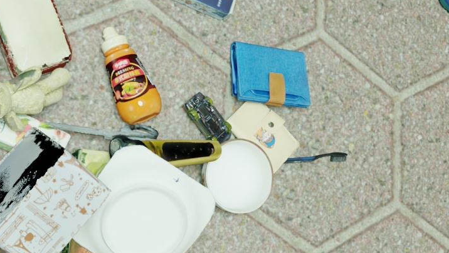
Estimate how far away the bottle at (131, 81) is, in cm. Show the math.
Edges: (108, 26), (146, 121)
Real size ≈ 15.1 cm
Size in the image = sqrt((146 - 108)^2 + (121 - 26)^2) = 102 px
Focal length ≈ 580 px
Distance from the camera = focal length * real size / size in the image = 580 * 15.1 / 102 = 85.9 cm
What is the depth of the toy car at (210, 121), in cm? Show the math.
Edges: (192, 96), (224, 141)
Real size ≈ 8.7 cm
Size in the image = sqrt((224 - 192)^2 + (141 - 96)^2) = 55 px
Distance from the camera = focal length * real size / size in the image = 580 * 8.7 / 55 = 91.7 cm
